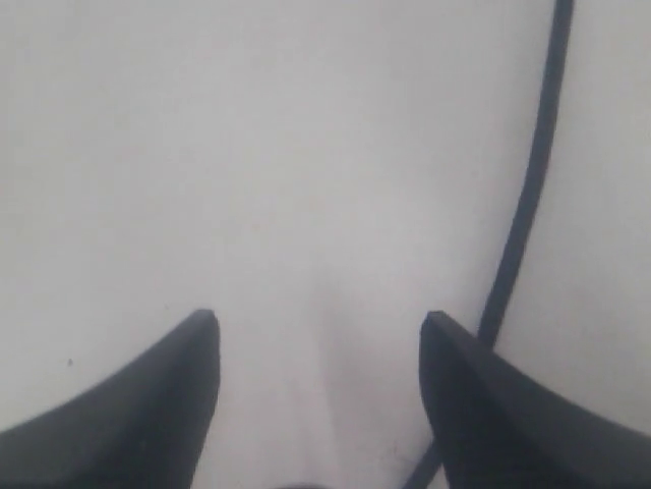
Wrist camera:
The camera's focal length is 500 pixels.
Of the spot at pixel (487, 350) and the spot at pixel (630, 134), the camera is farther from the spot at pixel (630, 134).
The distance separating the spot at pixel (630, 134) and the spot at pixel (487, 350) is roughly 125 mm.
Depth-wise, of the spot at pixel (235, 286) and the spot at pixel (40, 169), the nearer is the spot at pixel (235, 286).
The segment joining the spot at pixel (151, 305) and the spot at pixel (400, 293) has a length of 114 mm.
